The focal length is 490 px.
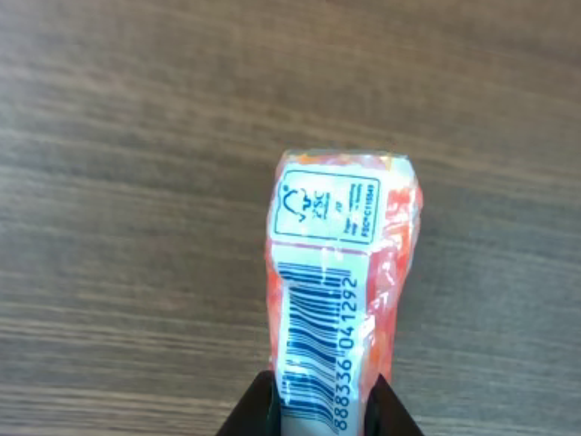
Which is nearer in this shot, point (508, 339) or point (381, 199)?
point (381, 199)

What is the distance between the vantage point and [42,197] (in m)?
0.15

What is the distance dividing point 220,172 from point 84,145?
4.1 cm

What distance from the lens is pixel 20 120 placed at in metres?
0.15

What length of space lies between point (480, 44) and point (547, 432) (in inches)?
5.85

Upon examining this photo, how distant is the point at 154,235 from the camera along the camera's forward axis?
154 mm

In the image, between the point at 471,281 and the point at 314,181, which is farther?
the point at 471,281

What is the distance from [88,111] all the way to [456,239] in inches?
5.04

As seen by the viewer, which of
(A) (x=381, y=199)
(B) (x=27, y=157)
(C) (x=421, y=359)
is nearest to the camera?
(A) (x=381, y=199)

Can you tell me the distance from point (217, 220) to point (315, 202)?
0.08 m

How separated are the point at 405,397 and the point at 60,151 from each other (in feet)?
0.46

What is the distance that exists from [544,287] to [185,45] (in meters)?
0.15

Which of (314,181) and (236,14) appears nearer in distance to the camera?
(314,181)

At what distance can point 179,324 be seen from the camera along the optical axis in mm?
157

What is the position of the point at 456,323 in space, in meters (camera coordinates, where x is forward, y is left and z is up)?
(0.171, -0.060, -0.038)

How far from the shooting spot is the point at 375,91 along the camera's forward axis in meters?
0.16

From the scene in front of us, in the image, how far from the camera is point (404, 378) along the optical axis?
0.555 ft

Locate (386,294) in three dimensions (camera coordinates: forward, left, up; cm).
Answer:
(8.0, -1.6, -1.3)

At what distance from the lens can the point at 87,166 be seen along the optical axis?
150 mm

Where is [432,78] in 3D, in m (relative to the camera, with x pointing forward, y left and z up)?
(0.165, -0.050, 0.049)

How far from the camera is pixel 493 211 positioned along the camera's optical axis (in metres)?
0.17

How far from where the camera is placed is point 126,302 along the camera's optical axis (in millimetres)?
154

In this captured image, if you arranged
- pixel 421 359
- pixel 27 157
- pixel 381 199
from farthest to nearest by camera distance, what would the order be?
pixel 421 359 > pixel 27 157 > pixel 381 199
